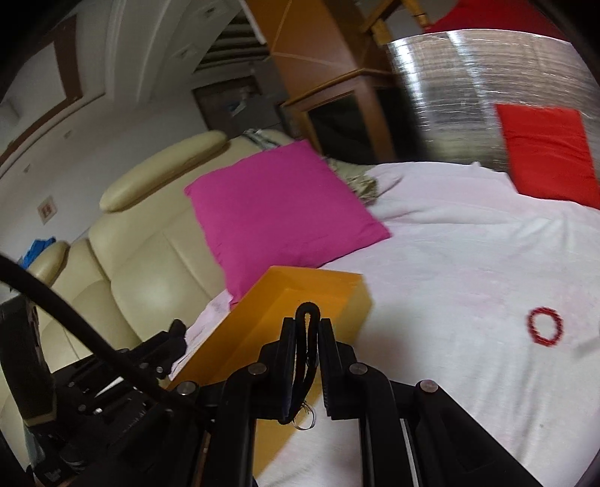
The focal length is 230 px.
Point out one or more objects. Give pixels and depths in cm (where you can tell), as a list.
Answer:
- white sheet [450,262]: 34.8 cm
- thin black cord bracelet [306,360]
- red bead bracelet [545,325]

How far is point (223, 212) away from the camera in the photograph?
0.484 m

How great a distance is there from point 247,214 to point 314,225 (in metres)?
0.146

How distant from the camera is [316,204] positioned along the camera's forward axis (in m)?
0.498

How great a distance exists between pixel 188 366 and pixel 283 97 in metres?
5.738

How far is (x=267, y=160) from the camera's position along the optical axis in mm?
542

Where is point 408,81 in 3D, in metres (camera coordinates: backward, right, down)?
(-0.662, 0.435, -0.760)

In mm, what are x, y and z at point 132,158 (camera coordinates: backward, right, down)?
(-2814, -2928, -1798)

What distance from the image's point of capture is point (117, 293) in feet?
1.583

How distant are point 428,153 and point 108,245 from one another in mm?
1289

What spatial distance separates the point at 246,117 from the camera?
3654 millimetres

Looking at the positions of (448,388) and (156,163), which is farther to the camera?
(156,163)

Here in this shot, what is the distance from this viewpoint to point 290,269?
41.0cm

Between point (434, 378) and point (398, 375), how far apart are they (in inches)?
1.79

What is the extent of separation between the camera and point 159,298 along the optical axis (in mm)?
492

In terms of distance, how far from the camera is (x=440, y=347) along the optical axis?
239mm

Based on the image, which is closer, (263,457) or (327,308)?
(263,457)

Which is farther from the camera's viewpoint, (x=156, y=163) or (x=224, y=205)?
(x=156, y=163)
